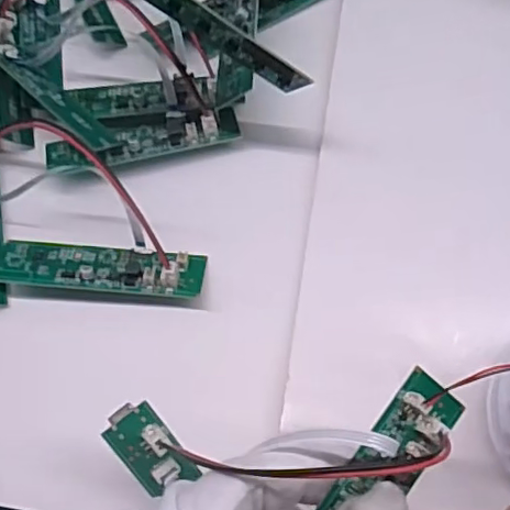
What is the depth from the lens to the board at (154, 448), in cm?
20.5
